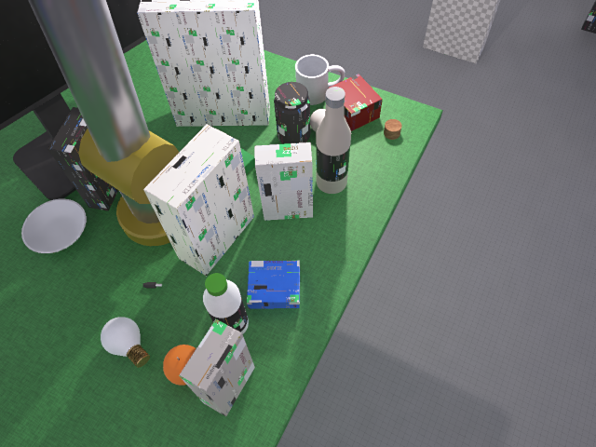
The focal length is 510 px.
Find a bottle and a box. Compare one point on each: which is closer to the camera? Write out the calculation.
Bottle: at (332, 144), depth: about 85.1 cm
Box: at (203, 198), depth: about 75.5 cm
Depths: 75.5 < 85.1
Closer: box
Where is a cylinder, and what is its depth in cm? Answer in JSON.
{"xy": [392, 128], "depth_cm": 101.8}
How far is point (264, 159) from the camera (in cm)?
80.7
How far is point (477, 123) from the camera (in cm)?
225.0
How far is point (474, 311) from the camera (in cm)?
180.2
